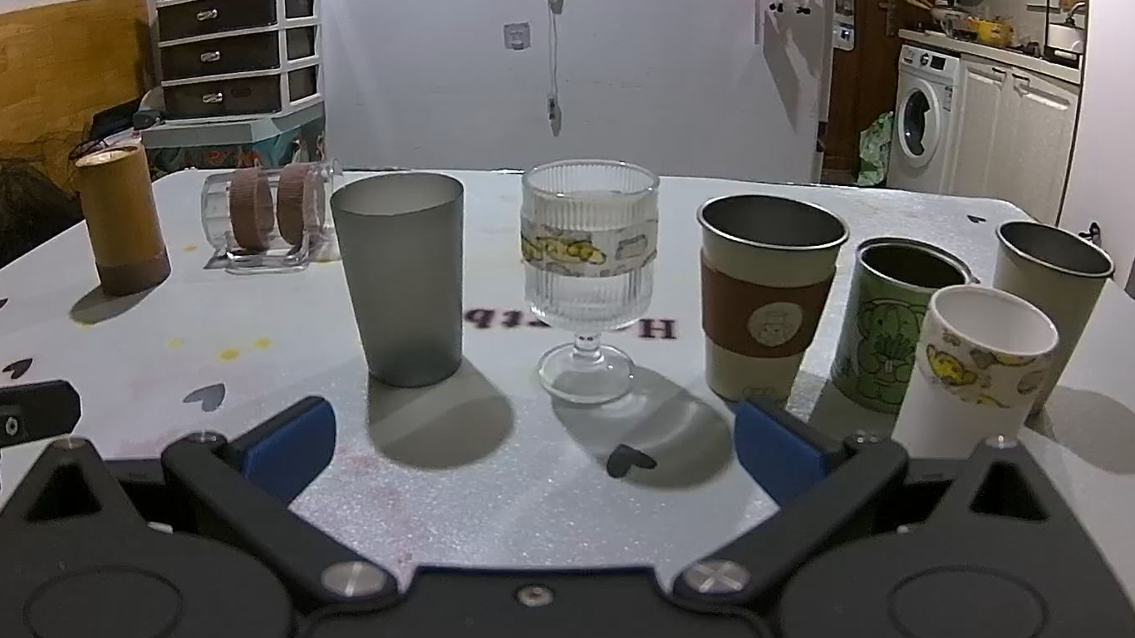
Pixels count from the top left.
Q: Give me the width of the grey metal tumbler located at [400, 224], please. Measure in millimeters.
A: 66 mm, roughly.
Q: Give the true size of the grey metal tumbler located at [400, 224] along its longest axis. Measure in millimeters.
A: 127 mm.
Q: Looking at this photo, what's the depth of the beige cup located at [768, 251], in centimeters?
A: 29 cm or so.
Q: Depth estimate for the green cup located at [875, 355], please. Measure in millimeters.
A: It's about 311 mm away.
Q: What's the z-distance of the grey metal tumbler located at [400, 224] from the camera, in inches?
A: About 12 in from the camera.
